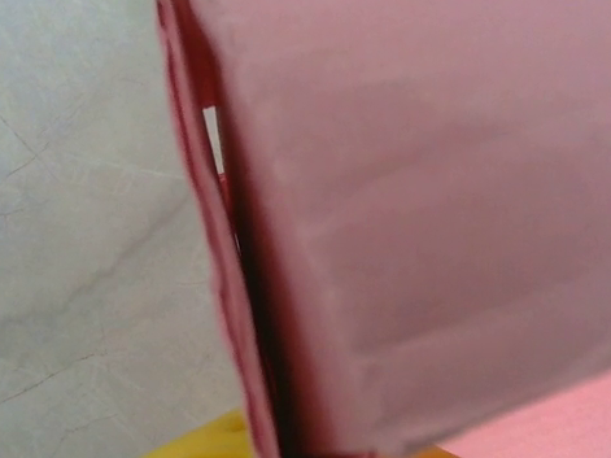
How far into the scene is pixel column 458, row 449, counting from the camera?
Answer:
~13.5 cm
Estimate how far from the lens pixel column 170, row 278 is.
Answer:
~13.5 cm
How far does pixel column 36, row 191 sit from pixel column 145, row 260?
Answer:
~3.6 cm
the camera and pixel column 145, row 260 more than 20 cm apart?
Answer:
No
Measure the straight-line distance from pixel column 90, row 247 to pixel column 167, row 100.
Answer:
~4.7 cm
